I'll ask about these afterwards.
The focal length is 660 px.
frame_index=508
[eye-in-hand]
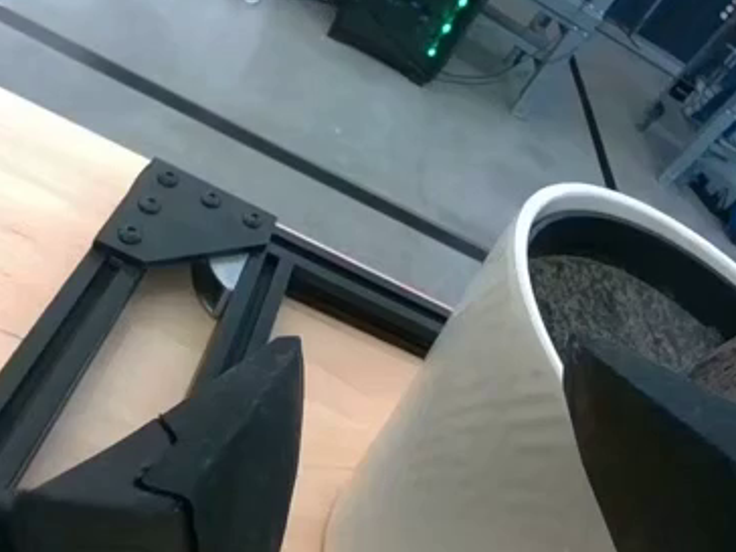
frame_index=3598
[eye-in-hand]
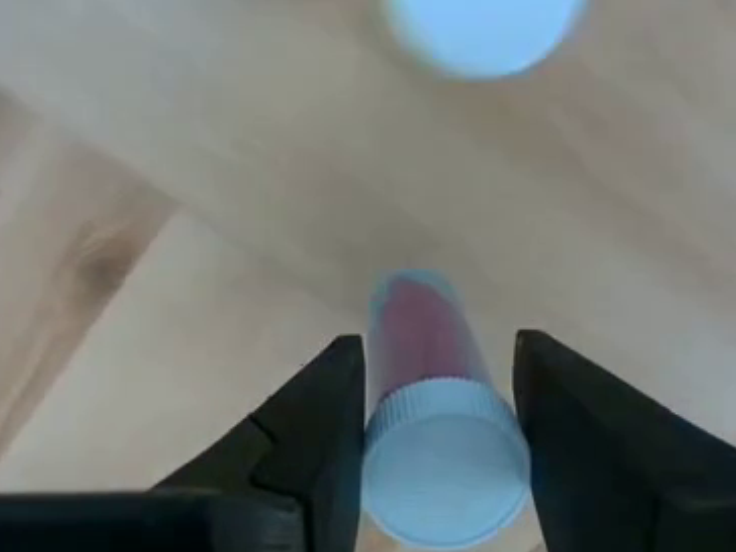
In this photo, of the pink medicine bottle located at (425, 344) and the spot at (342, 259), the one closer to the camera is the pink medicine bottle located at (425, 344).
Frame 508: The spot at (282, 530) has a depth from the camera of ninety-two millimetres.
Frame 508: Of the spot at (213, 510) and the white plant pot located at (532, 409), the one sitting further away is the white plant pot located at (532, 409).
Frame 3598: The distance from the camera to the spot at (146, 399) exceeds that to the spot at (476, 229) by fifty-seven millimetres.
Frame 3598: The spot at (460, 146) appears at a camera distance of one hundred fifty-one millimetres.
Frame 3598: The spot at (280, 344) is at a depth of two hundred twelve millimetres.
